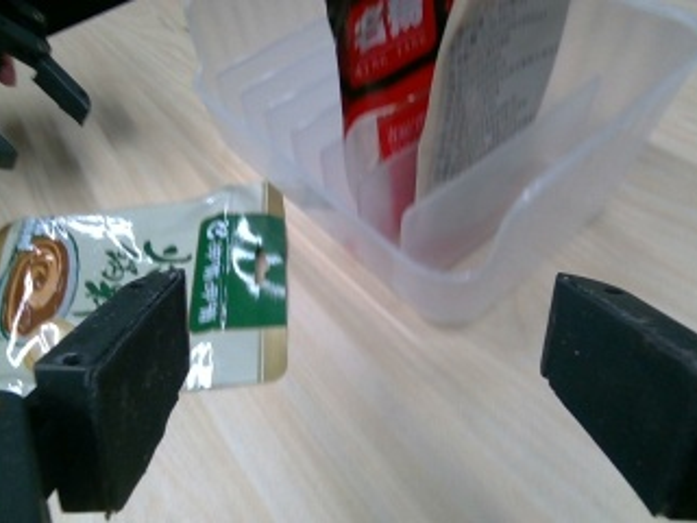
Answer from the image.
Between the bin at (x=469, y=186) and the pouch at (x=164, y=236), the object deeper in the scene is the pouch.
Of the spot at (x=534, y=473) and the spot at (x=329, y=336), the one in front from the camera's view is the spot at (x=534, y=473).
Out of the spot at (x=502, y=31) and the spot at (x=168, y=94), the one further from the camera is the spot at (x=168, y=94).
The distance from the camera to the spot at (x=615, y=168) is 21.4 cm.
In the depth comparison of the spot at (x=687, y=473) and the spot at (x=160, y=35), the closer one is the spot at (x=687, y=473).
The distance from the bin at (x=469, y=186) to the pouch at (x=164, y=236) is 16.7 cm.
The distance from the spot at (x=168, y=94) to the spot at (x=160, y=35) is 10.8 cm.
